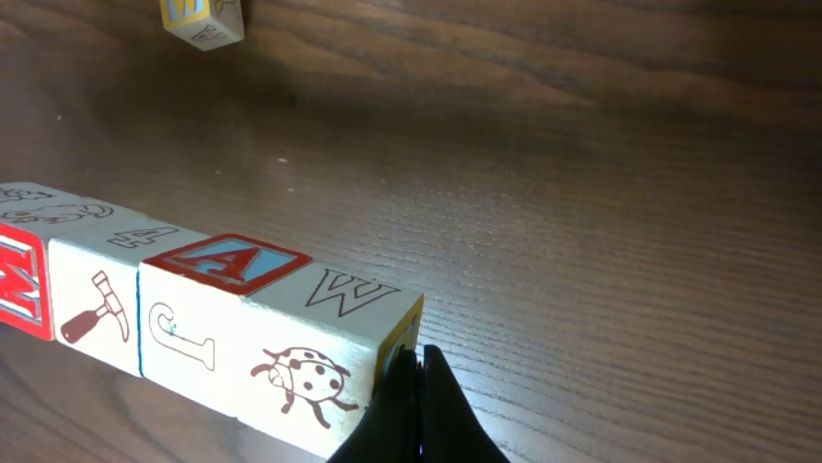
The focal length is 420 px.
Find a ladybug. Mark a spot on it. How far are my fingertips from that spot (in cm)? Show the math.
Where the fingertips would meet: pixel (406, 383), depth ≈ 9.5 cm
Ladybug: pixel (303, 372), depth ≈ 8.7 cm
Forward = object depth - fingertip depth = 8.7 - 9.5 = -0.8 cm
Right of the fingertips ≈ -2.2 cm
Down from the fingertips ≈ -0.5 cm
Total distance = √(forward² + right² + down²) = √((-0.8)² + (-2.2)² + (-0.5)²) = 2.4 cm
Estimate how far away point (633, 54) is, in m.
0.192
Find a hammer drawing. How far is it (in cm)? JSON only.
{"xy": [81, 323], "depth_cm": 10.8}
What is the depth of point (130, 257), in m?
0.103
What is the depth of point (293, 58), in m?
0.234
